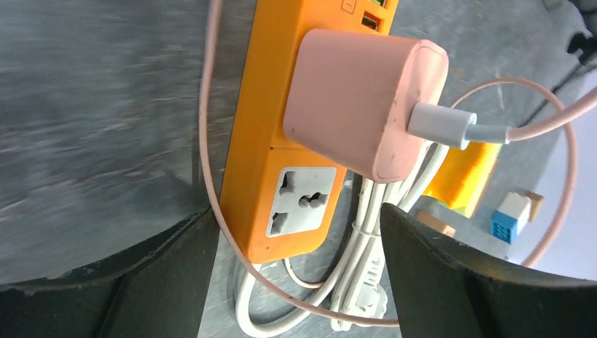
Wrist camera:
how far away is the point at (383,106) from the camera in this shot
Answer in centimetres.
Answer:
9
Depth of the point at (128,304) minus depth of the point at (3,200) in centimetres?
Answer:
-3
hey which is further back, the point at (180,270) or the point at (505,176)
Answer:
point at (505,176)
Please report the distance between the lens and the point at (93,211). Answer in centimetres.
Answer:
12
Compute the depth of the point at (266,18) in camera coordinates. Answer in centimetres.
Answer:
12
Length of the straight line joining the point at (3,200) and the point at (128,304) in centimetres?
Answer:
7
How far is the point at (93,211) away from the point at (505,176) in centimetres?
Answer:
51
